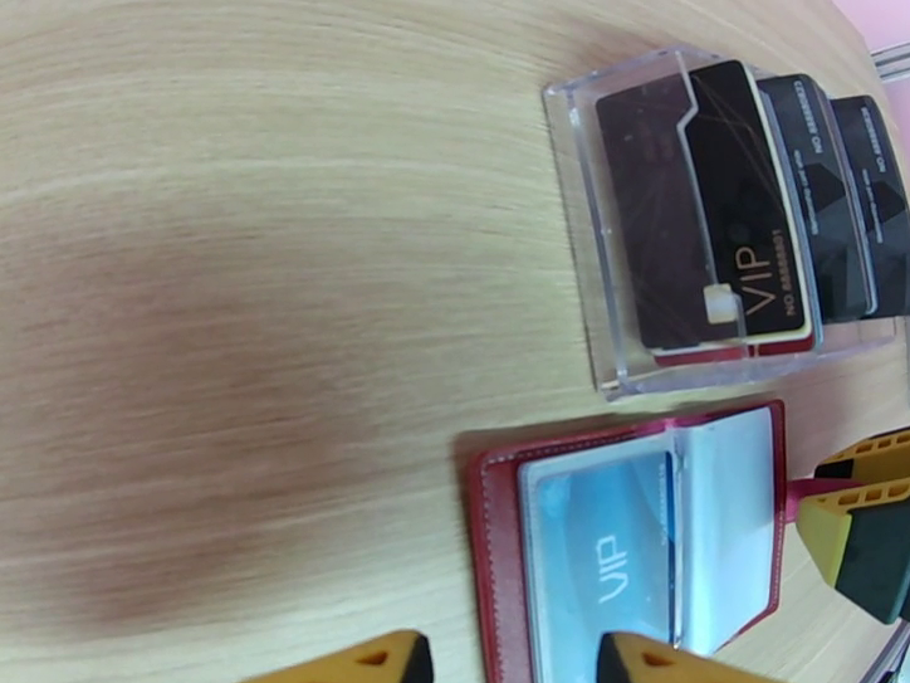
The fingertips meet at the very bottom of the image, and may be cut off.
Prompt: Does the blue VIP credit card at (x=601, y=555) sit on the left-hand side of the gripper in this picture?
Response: No.

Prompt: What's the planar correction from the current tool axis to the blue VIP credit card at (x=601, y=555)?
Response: Right by 0.03 meters, down by 0.03 meters.

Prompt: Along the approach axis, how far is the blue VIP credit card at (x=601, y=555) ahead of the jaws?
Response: 0.05 meters.

